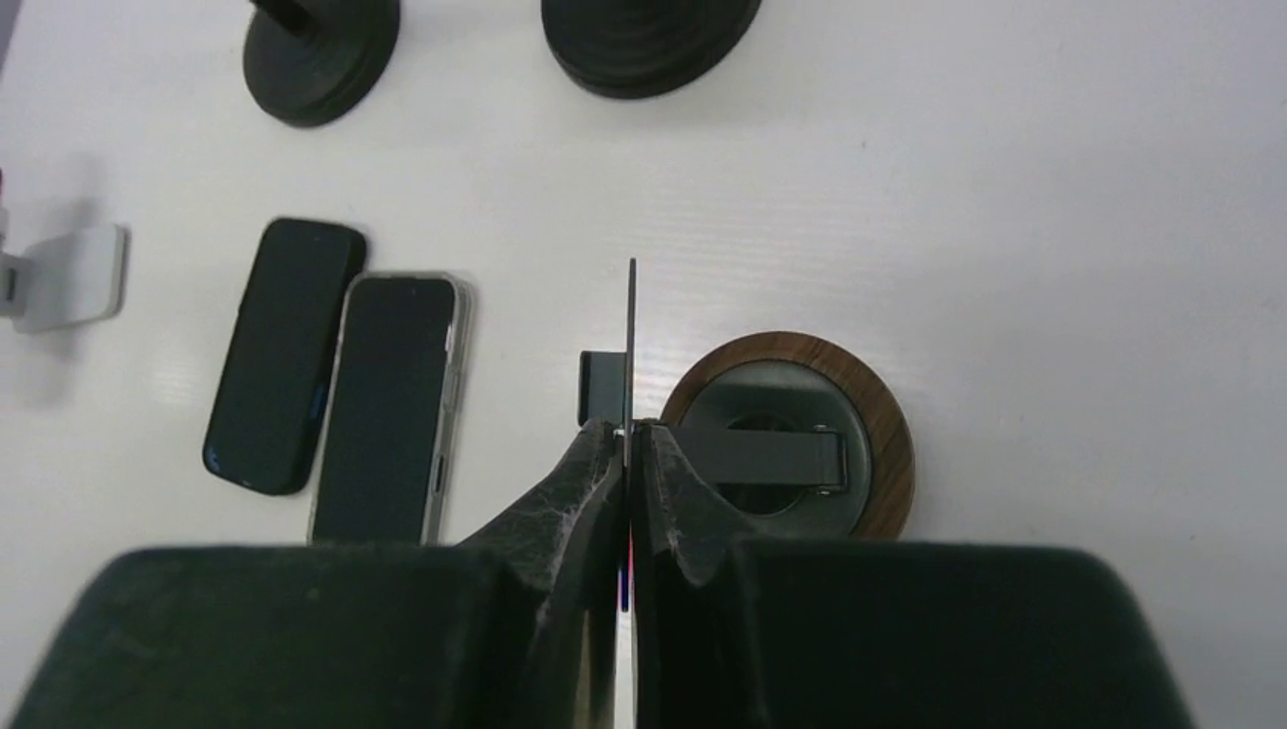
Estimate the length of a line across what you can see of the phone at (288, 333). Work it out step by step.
Real size ≈ 14.9 cm
Endpoints: (248, 488), (317, 222)
Size in the image = √((317 − 248)² + (488 − 222)²) = 275 px
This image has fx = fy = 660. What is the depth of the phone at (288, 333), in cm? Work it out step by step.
Depth = focal length × real size / size in the image = 660 × 14.9 / 275 = 35.8 cm
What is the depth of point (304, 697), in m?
0.029
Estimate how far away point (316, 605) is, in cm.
3.2
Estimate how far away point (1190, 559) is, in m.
0.208
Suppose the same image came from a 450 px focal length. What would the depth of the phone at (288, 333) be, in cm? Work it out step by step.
Depth = focal length × real size / size in the image = 450 × 14.9 / 275 = 24.4 cm
